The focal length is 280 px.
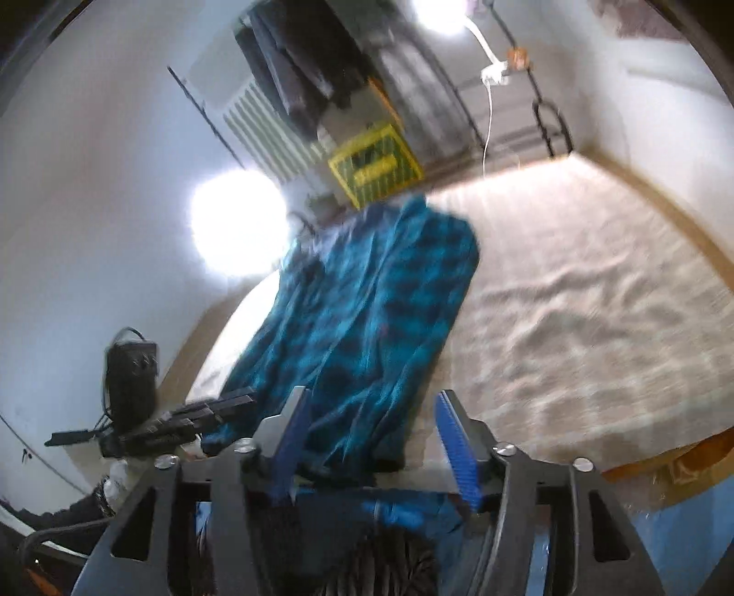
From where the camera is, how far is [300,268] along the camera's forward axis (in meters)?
0.678

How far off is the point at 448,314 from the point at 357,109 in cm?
124.1

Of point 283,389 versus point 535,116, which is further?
point 535,116

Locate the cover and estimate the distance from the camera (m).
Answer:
(574,298), 0.283 m

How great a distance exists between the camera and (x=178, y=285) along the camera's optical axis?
236.3cm

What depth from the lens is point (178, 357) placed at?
2285 mm

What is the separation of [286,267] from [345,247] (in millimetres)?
167

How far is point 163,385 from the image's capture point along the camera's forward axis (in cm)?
208.3

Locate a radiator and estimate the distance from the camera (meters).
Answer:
(266, 133), 1.073 meters

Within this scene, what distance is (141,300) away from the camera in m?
1.990

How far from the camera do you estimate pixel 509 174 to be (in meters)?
0.586

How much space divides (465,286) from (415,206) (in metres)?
0.290

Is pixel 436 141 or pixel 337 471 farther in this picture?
pixel 436 141

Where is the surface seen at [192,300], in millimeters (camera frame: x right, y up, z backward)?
(-1839, 198, -2535)

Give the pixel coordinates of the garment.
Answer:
(367, 312)

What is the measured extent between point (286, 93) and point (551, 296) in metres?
1.013

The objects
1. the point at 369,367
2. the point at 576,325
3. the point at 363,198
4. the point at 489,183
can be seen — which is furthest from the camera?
the point at 363,198

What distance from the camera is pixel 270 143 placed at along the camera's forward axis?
111.1 centimetres

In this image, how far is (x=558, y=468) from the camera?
0.211ft

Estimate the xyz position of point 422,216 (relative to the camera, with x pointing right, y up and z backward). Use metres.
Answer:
(0.109, 0.210, -0.545)
